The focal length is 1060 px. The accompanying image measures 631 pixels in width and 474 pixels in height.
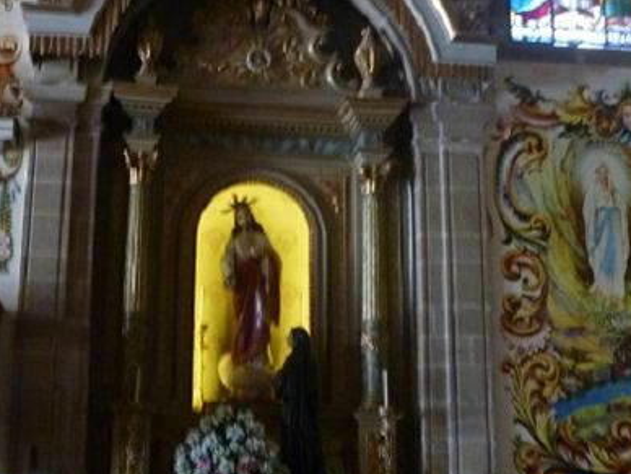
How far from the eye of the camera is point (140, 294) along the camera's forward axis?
8.17 m

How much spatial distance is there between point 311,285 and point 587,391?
7.83ft

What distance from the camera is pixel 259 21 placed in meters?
9.19

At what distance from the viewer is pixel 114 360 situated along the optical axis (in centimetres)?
828

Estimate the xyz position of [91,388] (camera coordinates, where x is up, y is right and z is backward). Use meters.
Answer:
(-1.18, -1.75, -8.12)

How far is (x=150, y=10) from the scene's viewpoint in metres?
9.05

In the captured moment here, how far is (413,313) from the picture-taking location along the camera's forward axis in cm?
873

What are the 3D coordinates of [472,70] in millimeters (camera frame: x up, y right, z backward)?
(1400, 1312, -9131)

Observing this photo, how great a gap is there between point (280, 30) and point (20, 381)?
12.3 feet

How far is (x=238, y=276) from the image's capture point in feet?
28.2

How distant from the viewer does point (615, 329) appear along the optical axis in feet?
29.4

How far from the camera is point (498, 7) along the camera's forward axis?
31.9ft

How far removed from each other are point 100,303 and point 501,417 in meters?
3.35

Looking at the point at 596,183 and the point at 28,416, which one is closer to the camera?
the point at 28,416

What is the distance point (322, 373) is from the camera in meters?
8.58

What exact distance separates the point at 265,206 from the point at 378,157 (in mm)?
1075

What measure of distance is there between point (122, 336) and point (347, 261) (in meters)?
1.99

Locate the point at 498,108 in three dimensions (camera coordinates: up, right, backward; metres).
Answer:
(1.11, 1.57, -9.36)

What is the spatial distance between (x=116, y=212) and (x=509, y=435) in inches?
144
